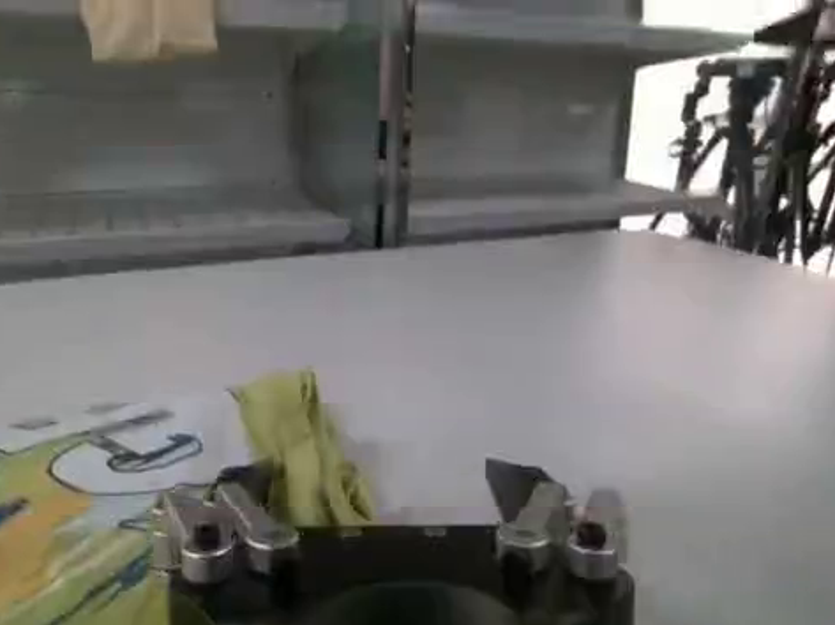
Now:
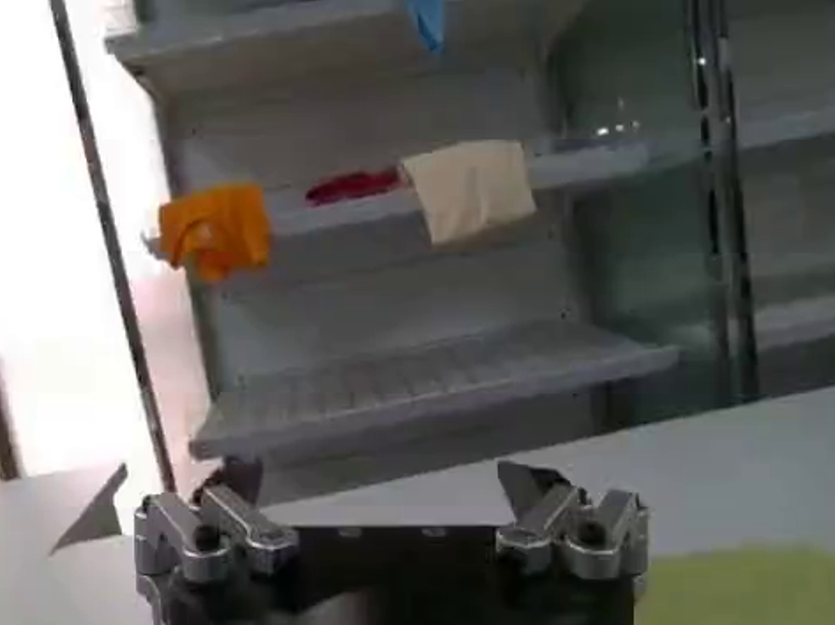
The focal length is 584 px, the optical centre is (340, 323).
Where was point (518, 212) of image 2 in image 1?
[198, 45]
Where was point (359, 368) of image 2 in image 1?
[31, 204]
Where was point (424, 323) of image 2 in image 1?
[121, 168]
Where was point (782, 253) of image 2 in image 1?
[478, 161]
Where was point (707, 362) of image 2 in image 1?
[370, 239]
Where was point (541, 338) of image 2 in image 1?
[239, 201]
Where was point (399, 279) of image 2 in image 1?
[94, 112]
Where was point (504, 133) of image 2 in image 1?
out of view
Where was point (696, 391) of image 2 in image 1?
hidden
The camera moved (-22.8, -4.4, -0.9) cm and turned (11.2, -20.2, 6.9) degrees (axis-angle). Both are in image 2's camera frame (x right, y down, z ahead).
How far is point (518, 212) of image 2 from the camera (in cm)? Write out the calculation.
Same point in image 1: (198, 45)
Lens distortion: small
Corrected for the turn = (198, 45) rotated by (-11.2, 20.2, -6.9) degrees = (387, 186)
Parallax in x = 387 - 518 = -131 px
Pixels from centre = 387 - 340 = 47 px
Depth = (focal length × move right - pixels from centre × move ahead) / parallax = (584 × (-22.8) - 47 × (-0.9)) / (-131) = (-13315.2 - (-42.3)) / (-131) = -13272.9 / (-131) = 101.3 cm
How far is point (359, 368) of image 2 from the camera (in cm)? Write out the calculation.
Same point in image 1: (31, 204)
Lens distortion: small
Corrected for the turn = (31, 204) rotated by (-11.2, 20.2, -6.9) degrees = (260, 349)
Parallax in x = 260 - 359 = -99 px
Pixels from centre = 260 - 340 = -80 px
Depth = (focal length × move right - pixels from centre × move ahead) / parallax = (584 × (-22.8) - (-80) × (-0.9)) / (-99) = (-13315.2 - 72) / (-99) = -13387.2 / (-99) = 135.2 cm
